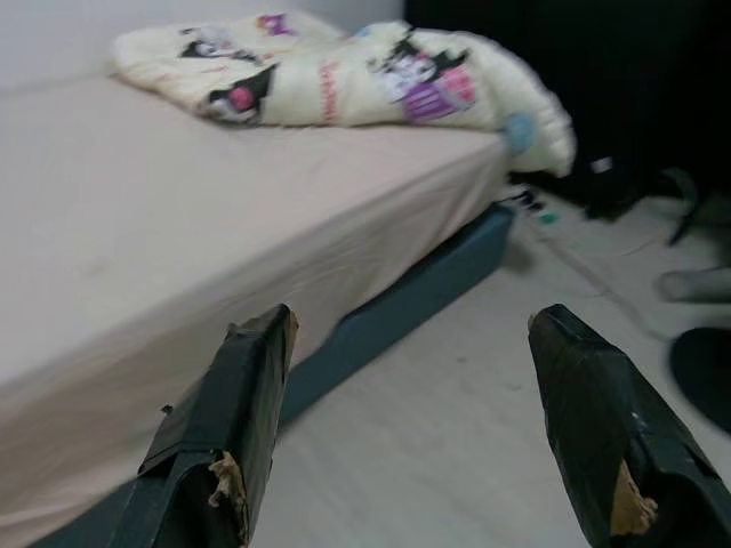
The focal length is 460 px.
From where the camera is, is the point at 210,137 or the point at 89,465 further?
the point at 210,137

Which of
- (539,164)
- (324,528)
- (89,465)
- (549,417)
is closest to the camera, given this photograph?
(549,417)

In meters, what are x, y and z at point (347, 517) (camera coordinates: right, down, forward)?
(-0.028, 0.433, 0.802)

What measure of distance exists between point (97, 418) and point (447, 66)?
851mm

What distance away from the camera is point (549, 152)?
937 millimetres

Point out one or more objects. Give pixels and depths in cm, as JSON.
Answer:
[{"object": "blanket", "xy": [344, 75], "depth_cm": 91.0}]

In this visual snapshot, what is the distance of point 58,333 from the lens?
54.8 centimetres

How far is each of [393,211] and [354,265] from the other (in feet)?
0.383

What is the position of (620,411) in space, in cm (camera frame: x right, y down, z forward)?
(3.9, 2.2, 7.0)

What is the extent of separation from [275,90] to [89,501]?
74.3cm

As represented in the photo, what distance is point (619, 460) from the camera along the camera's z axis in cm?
6.8

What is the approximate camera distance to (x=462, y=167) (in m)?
0.892

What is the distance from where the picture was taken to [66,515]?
2.066 feet

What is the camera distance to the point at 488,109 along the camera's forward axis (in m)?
0.943

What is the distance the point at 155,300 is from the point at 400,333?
23.21 inches

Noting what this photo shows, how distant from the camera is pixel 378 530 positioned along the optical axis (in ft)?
2.593

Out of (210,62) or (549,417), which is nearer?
(549,417)

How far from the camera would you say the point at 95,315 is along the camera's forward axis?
56.9 cm
